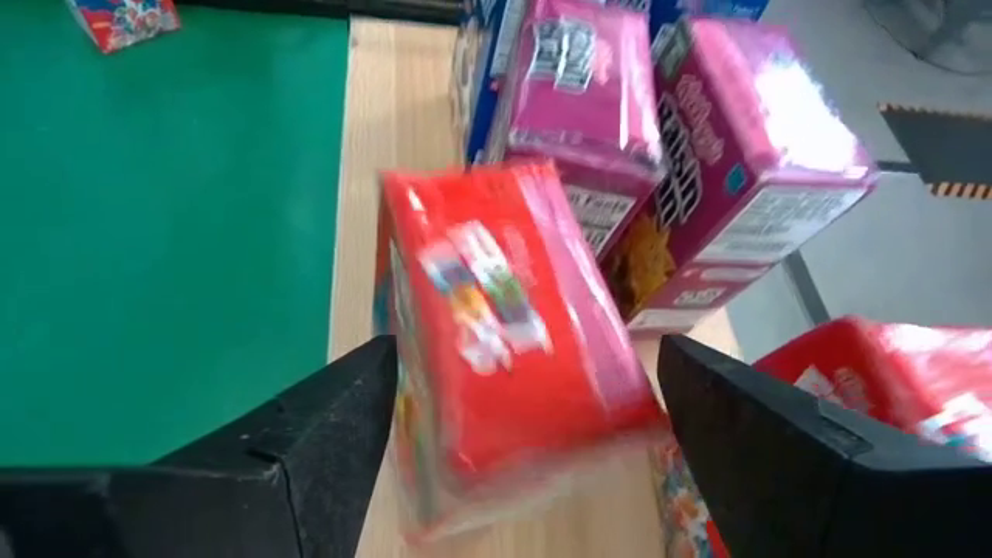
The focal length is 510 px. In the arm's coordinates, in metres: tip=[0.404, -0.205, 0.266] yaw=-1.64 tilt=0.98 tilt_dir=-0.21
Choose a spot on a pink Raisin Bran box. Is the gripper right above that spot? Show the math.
Pink Raisin Bran box: pixel (772, 169)
Going straight down, the gripper lands at: (541, 362)
Gap right in the image ≈ 0.064 m
Gap up in the image ≈ 0.056 m
Image right, in the arm's axes = (cos(yaw), sin(yaw)) = (cos(-1.64), sin(-1.64)) = (-0.069, -0.998)
Image up, in the arm's axes = (-sin(yaw), cos(yaw)) = (0.998, -0.069)
Move = gap right · image right + gap up · image up = 0.064 · (-0.069, -0.998) + 0.056 · (0.998, -0.069) = (0.051, -0.068) m
Target = tip + move = (0.404, -0.205) + (0.051, -0.068) = (0.455, -0.273) m
Distance to move = √(0.051² + (-0.068)²) = 0.085 m
Lined up (within 0.02 m)? 0.085 ≥ 0.02, so no
